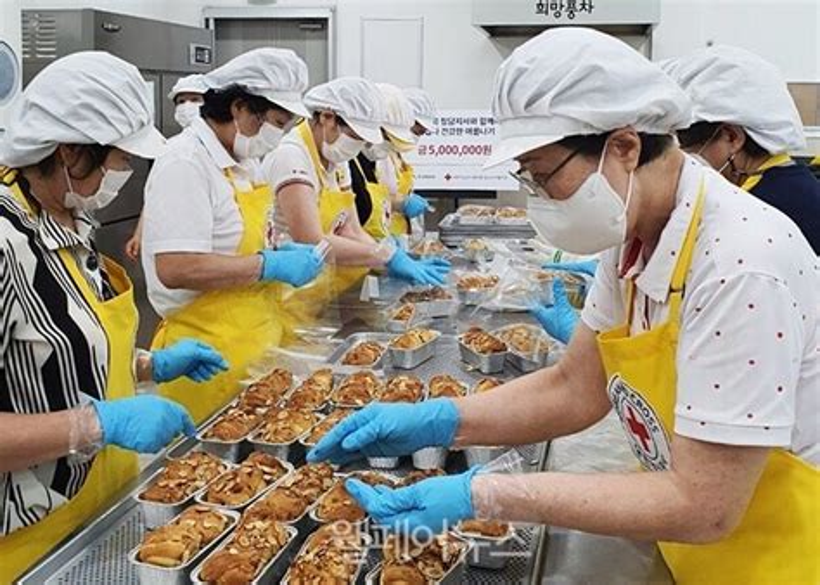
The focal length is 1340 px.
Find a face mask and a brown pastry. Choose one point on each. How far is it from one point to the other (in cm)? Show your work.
Face mask: pixel (585, 217), depth ≈ 160.1 cm
Brown pastry: pixel (182, 537), depth ≈ 171.3 cm
Offset in the image plane ≈ 64.1 cm
Depth offset = 171.3 - 160.1 = 11.2 cm
Straight-line distance = sqrt(offset in the image plane^2 + depth offset^2) = sqrt(64.1^2 + 11.2^2) = 65.1 cm
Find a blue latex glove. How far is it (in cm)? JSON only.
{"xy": [390, 431], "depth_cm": 183.3}
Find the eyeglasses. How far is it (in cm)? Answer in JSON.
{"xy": [540, 179], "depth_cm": 162.0}
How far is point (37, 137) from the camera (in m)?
1.884
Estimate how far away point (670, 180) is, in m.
1.599
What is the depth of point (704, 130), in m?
2.358
